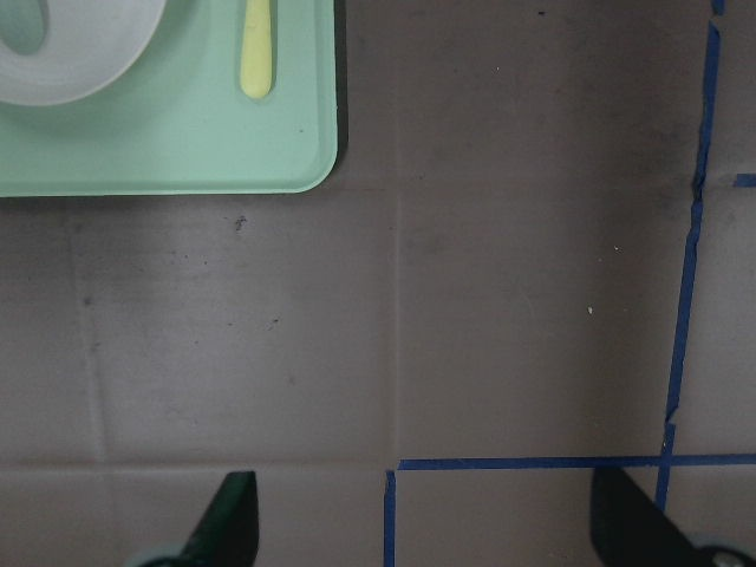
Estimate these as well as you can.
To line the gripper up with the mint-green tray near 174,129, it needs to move 16.6 cm to the left.
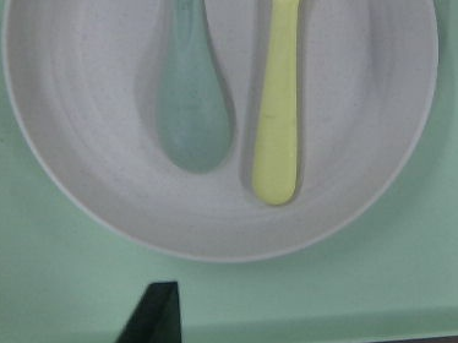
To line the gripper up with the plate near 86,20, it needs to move 12.2 cm to the left.
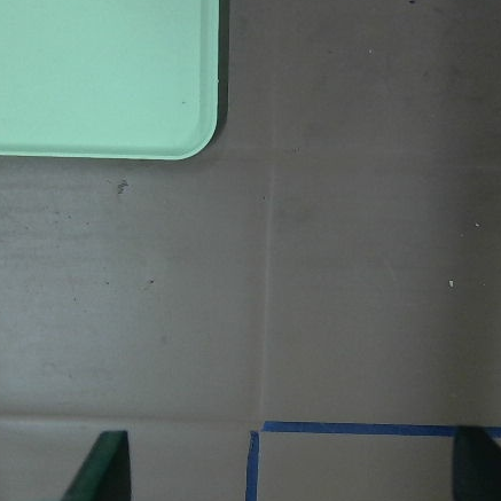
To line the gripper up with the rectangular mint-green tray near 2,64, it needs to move 20.5 cm to the left.
